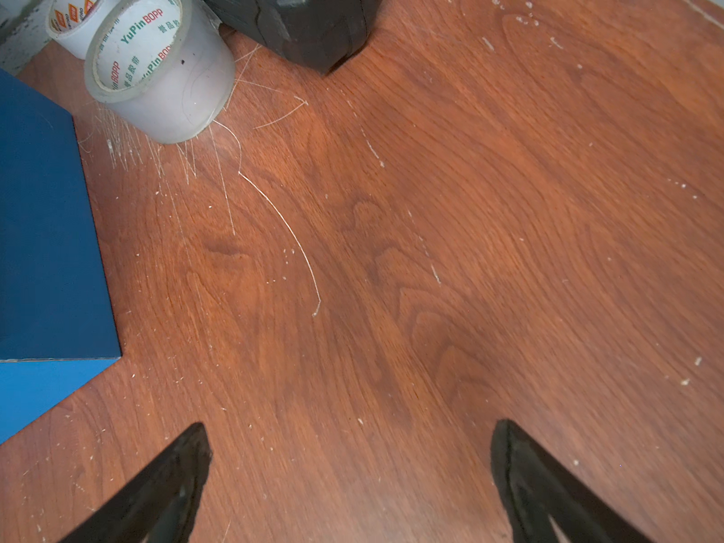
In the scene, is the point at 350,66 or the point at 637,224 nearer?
the point at 637,224

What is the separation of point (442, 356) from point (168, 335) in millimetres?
176

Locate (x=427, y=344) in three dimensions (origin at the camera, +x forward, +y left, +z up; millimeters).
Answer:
(156, -33, -35)

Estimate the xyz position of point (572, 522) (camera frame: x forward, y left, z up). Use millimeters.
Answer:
(71, -48, -53)

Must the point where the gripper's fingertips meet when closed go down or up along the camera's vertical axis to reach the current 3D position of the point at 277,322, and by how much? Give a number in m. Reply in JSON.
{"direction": "up", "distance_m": 0.021}

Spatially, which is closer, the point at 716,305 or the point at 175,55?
the point at 716,305

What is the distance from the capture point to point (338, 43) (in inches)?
7.01

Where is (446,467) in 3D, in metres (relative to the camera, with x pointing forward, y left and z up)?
(0.143, -0.039, -0.085)

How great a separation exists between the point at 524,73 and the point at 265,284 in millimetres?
190

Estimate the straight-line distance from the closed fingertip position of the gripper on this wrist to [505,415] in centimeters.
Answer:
8.2

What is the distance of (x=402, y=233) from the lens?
172 millimetres

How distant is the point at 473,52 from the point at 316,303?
0.170 m

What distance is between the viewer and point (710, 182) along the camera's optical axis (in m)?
0.140

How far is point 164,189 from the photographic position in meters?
0.229

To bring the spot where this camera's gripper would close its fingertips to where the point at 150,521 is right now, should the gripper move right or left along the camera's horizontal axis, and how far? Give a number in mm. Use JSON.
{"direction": "left", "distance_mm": 46}

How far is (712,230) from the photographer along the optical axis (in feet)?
0.446

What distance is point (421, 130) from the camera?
0.183 metres

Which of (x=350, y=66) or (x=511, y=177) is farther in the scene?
(x=350, y=66)

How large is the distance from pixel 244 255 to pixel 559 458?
0.193m

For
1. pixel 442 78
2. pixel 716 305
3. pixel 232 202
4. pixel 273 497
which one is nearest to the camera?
pixel 716 305

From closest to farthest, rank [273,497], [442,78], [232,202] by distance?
[273,497] → [442,78] → [232,202]

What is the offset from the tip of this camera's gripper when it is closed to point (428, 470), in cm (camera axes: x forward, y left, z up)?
(4.9, -3.3, -3.7)

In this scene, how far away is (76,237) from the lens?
8.74 inches

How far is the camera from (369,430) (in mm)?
155

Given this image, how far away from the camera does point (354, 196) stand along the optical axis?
18.5 centimetres

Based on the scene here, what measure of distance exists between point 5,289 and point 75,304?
0.035 metres

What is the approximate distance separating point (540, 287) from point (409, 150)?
0.100 meters
